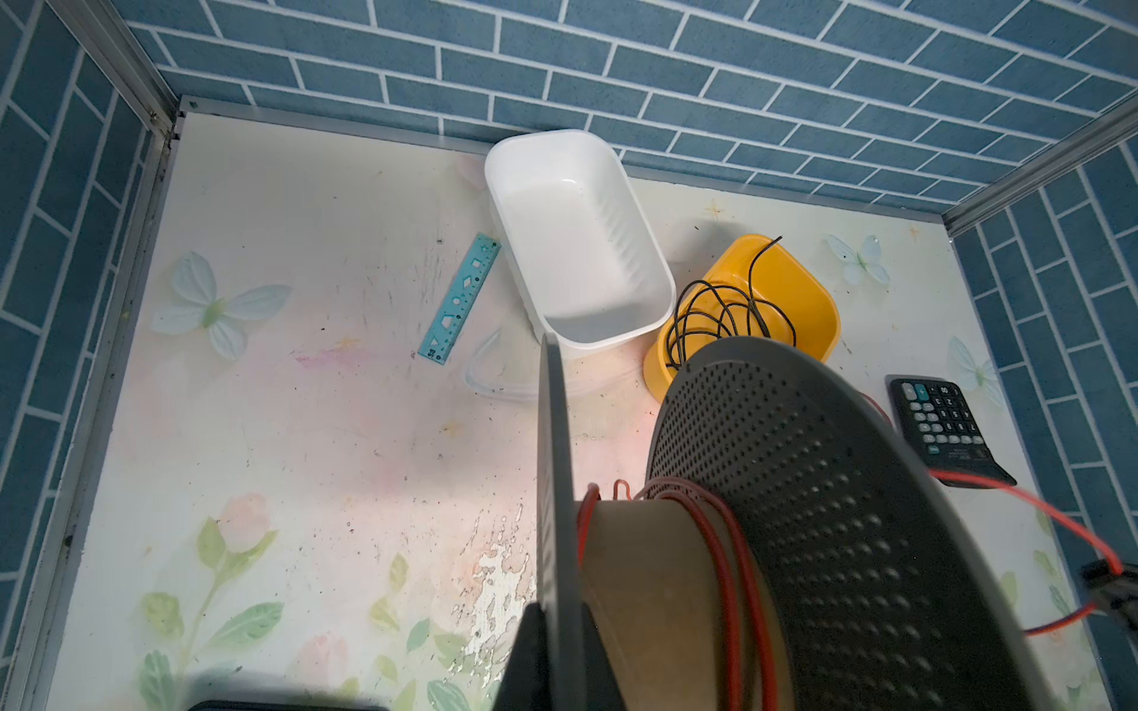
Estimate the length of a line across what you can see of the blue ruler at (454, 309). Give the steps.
Real span ≈ 15.7 cm
Edge pixels: (430, 359), (490, 237)
Apparent span = √((490 − 430)² + (359 − 237)²) = 136 px
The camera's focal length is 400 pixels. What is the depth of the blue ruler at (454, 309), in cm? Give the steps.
Distance = focal length × real span / apparent span = 400 × 15.7 / 136 = 46.2 cm
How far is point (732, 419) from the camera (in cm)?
12.9
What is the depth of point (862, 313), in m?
0.59
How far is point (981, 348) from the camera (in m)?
0.63
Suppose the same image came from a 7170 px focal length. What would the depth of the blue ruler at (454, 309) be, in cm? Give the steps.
Distance = focal length × real span / apparent span = 7170 × 15.7 / 136 = 827.7 cm
